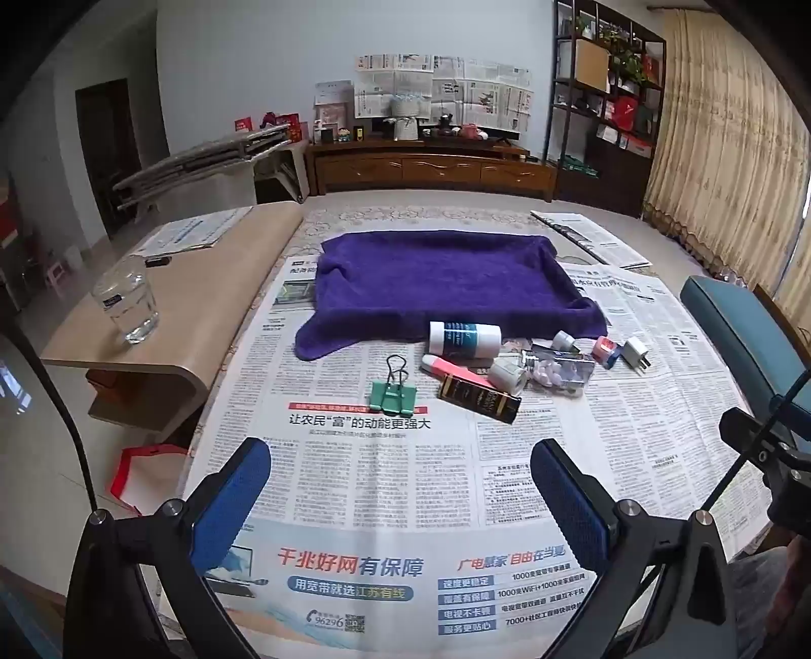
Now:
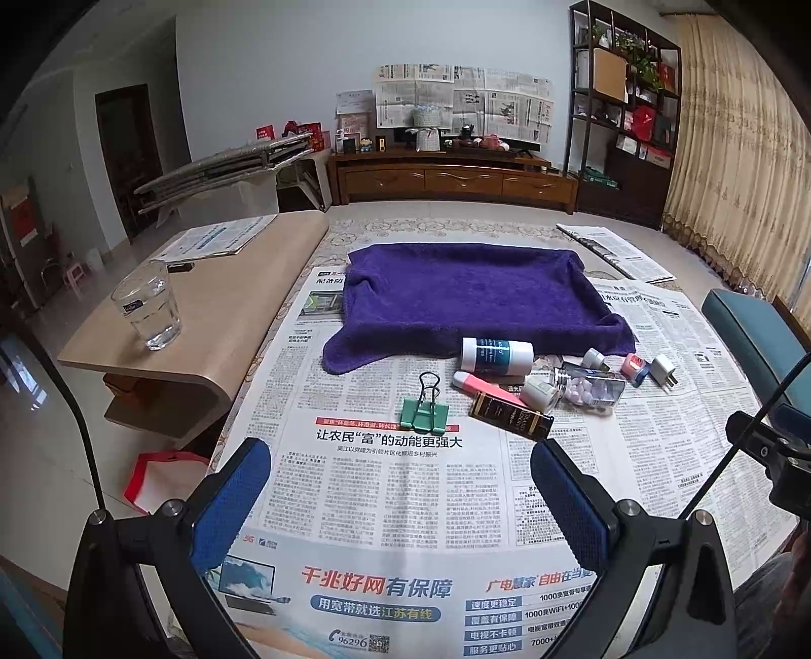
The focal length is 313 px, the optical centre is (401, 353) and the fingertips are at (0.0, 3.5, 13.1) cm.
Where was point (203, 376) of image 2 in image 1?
[181, 367]
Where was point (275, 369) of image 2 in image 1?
[250, 358]
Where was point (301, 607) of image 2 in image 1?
[278, 588]
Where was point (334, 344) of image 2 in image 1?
[306, 332]
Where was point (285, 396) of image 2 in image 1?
[259, 383]
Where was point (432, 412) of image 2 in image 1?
[400, 395]
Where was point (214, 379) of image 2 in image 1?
[191, 370]
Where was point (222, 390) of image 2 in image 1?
[199, 379]
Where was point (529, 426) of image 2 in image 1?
[497, 407]
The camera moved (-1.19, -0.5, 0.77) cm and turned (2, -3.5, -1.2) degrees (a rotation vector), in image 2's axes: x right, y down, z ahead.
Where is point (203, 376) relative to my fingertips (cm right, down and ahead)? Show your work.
Match in image 1: (181, 367)
Lens distortion: too large to triangulate
Depth by eye ≈ 27.8 cm
Right of the camera ≈ -20.6 cm
Down from the camera ≈ 2.5 cm
Offset = (right, down, depth) − fingertips = (-20.6, 2.5, 27.8) − (0.0, 3.5, 13.1) = (-20.6, -1.0, 14.7) cm
Between the fingers? no
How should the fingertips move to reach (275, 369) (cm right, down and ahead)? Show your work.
Match in image 1: (250, 358)
Lens distortion: small
Corrected for the turn = (250, 358) rotated by (-2, 3.5, 1.2) degrees = (273, 366)
Shift in y = 366 − 369 = -3 px, too small to triangulate
Depth by eye ≈ 33.8 cm
Right of the camera ≈ -14.3 cm
Down from the camera ≈ 1.9 cm
Offset = (right, down, depth) − fingertips = (-14.3, 1.9, 33.8) − (0.0, 3.5, 13.1) = (-14.3, -1.6, 20.7) cm
Between the fingers? no
